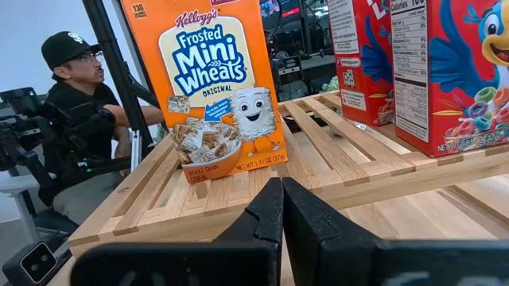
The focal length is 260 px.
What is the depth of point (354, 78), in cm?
20.8
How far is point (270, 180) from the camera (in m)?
0.100
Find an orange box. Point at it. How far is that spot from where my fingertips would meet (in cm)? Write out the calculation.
Where the fingertips would meet: at (284, 187), depth: about 10.9 cm
Orange box: at (200, 38), depth: about 15.4 cm
Forward = object depth - fingertip depth = 15.4 - 10.9 = 4.5 cm
Right of the fingertips: about -4.6 cm
Down from the fingertips: about -8.2 cm
Total distance = sqrt(forward^2 + right^2 + down^2) = sqrt(4.5^2 + (-4.6)^2 + (-8.2)^2) = 10.4 cm
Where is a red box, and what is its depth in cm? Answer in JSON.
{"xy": [359, 17], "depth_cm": 18.1}
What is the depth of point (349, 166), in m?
0.158
